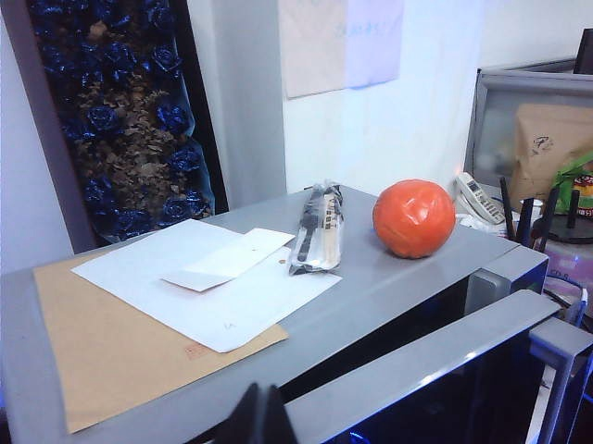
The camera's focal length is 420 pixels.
Relative to the orange at (414, 216), which way, right or left in the camera view, is the gripper's sideways misalignment? -> Left
If you removed whichever of the wrapped packet at (318, 227) or the orange at (414, 216) is further left in the image, which would remain? -> The orange
